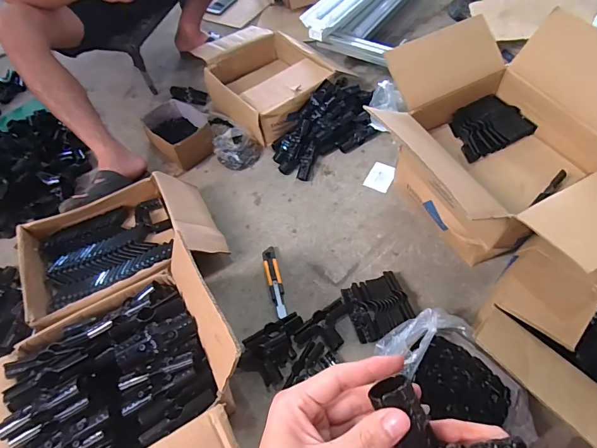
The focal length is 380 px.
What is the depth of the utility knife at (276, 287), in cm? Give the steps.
Edges: (266, 248), (283, 318)
Physical span across the line of sight ≈ 16.9 cm
Span in the image = √((283 − 266)² + (318 − 248)²) = 72 px
Depth = focal length × physical span ÷ span in the image = 380 × 16.9 ÷ 72 = 89.2 cm
